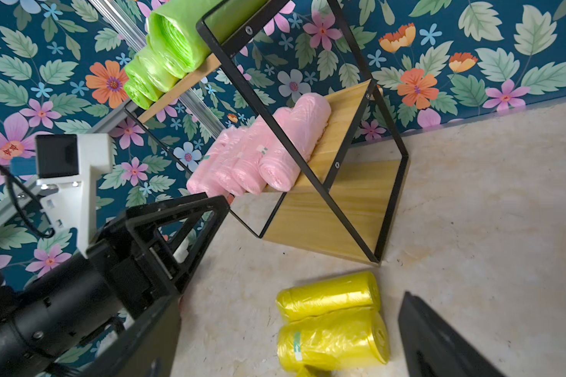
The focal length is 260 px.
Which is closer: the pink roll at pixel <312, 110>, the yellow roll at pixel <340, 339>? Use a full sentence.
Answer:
When the pink roll at pixel <312, 110> and the yellow roll at pixel <340, 339> are compared by distance to the camera, the closer is the yellow roll.
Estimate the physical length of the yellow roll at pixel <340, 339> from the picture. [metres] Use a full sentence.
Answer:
At full length, the yellow roll at pixel <340, 339> measures close to 0.138 meters.
